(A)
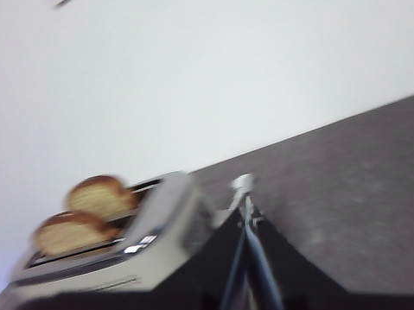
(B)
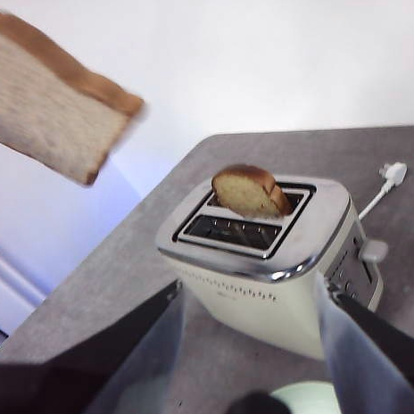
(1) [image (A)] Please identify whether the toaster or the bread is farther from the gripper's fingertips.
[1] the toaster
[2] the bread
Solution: [2] the bread
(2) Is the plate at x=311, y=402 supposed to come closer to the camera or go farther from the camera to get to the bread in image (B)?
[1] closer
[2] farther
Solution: [1] closer
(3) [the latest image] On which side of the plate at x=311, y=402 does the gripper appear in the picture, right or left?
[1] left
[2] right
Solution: [1] left
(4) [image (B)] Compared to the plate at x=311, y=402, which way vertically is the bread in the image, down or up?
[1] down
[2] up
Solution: [2] up
